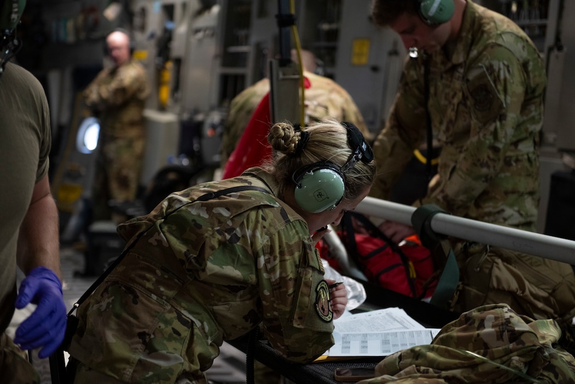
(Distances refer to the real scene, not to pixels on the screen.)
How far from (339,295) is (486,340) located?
0.43 m

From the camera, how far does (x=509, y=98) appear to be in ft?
6.68

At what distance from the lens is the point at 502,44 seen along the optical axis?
206 cm

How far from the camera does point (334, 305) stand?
5.27 feet

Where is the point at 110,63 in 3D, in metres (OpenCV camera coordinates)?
(-2.12, -1.54, 7.58)

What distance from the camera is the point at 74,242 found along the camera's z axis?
6.43 m

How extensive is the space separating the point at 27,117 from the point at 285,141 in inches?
22.8

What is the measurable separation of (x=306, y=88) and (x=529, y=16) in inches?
54.9

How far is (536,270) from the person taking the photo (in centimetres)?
195

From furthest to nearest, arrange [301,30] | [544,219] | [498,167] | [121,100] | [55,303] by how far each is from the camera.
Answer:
[121,100] > [301,30] > [544,219] > [498,167] > [55,303]

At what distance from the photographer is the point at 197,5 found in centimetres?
652

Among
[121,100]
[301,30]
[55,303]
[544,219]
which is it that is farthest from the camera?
[121,100]

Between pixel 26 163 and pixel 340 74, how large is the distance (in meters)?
3.36

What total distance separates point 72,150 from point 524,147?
5.35 metres

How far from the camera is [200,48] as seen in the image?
6348mm

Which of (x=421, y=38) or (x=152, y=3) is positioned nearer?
(x=421, y=38)

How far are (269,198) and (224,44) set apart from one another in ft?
15.9

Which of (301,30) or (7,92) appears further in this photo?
(301,30)

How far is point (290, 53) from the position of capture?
2.35 meters

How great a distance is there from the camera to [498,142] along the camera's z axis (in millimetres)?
2051

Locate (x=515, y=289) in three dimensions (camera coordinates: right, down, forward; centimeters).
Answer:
(68, 29, 189)

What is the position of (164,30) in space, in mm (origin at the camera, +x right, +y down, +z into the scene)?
(-1345, -1757, 6898)
